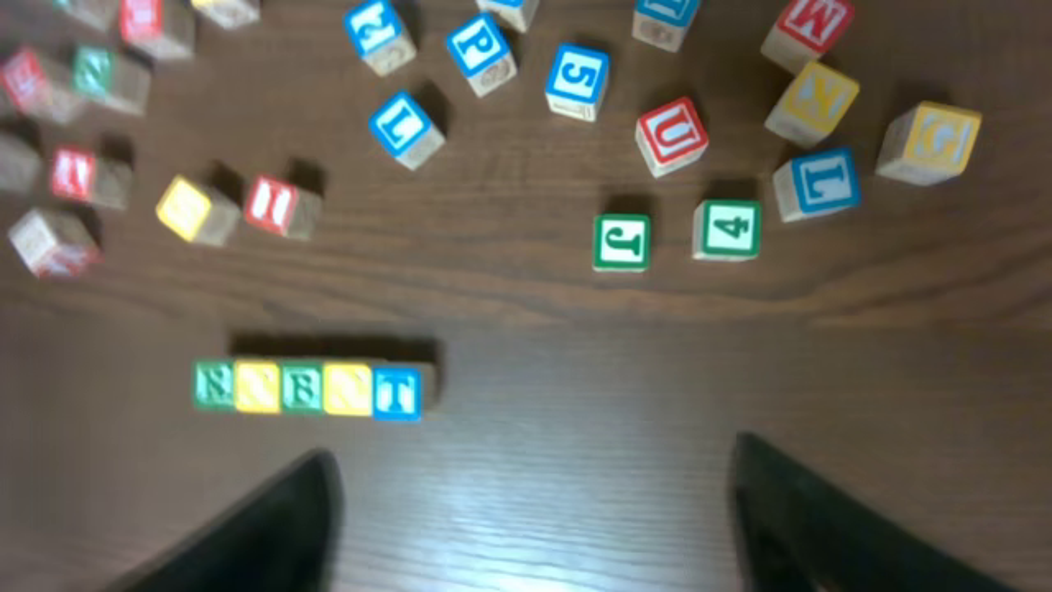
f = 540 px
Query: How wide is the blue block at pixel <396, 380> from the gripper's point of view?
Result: 1.2 inches
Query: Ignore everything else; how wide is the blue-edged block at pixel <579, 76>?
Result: 1.3 inches
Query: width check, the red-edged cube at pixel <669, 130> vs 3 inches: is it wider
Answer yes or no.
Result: No
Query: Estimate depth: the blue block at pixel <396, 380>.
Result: 12.5 inches
